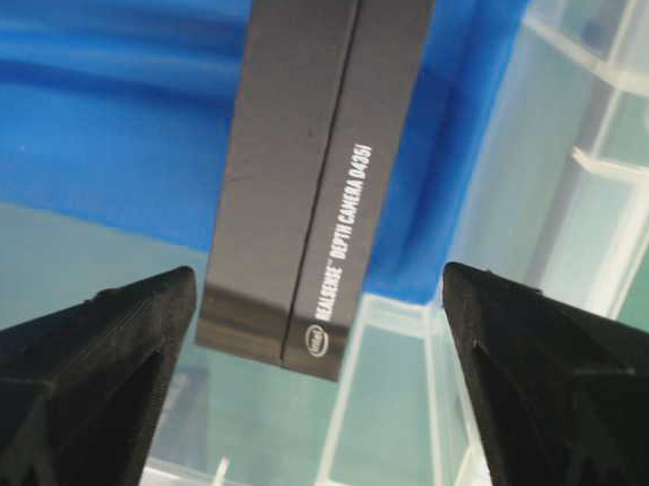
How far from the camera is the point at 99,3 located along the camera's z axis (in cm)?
31.1

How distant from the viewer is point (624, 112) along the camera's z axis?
168 mm

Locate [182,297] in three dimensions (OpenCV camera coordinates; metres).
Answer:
(-0.028, 0.011, 0.147)

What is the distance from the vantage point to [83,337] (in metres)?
0.106

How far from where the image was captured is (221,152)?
325 millimetres

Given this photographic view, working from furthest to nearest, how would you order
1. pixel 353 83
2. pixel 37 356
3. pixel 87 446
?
pixel 353 83
pixel 87 446
pixel 37 356

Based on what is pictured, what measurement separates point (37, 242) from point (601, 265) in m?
0.272

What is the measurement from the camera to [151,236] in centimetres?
34.2

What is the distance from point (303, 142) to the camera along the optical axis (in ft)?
0.744

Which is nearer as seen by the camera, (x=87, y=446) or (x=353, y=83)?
(x=87, y=446)

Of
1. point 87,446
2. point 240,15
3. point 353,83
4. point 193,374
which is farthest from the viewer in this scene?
point 193,374

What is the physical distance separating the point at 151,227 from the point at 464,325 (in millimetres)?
230

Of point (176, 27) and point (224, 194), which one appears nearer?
point (224, 194)

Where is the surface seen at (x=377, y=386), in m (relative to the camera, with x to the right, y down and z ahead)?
(0.027, 0.072, 0.370)

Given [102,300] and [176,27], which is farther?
[176,27]

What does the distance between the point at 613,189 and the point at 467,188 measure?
0.145 metres

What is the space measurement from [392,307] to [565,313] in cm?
23.6

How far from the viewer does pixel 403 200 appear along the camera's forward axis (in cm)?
32.0

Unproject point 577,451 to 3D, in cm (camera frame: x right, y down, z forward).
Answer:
(3.1, 2.6, 9.2)

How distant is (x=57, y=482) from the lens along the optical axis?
9.9 centimetres

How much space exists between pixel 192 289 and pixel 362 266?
9.3 cm

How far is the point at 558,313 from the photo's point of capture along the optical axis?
0.114 meters

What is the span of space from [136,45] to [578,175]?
0.207 m
